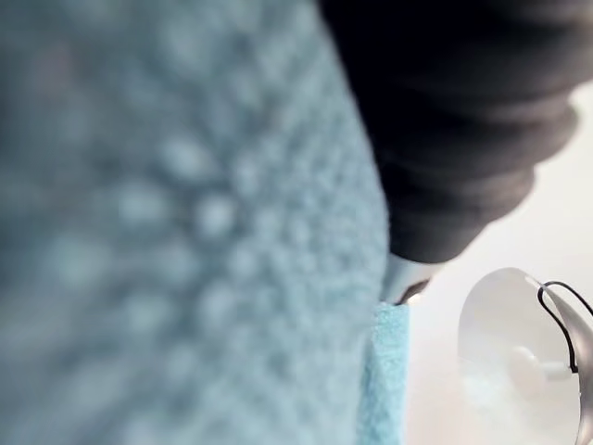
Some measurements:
(1) Estimate the camera's range to the teal fabric @ 168,231. I need it in cm.
Solution: 4.0 centimeters from the camera.
(2) Is the distance from the camera to the point at 235,268 greater than the distance to the point at 57,36? Reply YES or NO.
Solution: YES.
(3) What's the range from the camera to the cover @ 269,213, in cm?
Solution: The camera is 5.1 centimeters from the cover @ 269,213.
(4) What's the camera's distance to the point at 357,128, in cm?
Solution: Looks like 6.8 centimeters.
(5) Give me the range from the camera to the point at 41,396. I need it in cm.
Solution: 4.3 centimeters.
(6) How far from the camera would you say the point at 527,182 is, in cm?
Solution: It's 9.1 centimeters away.
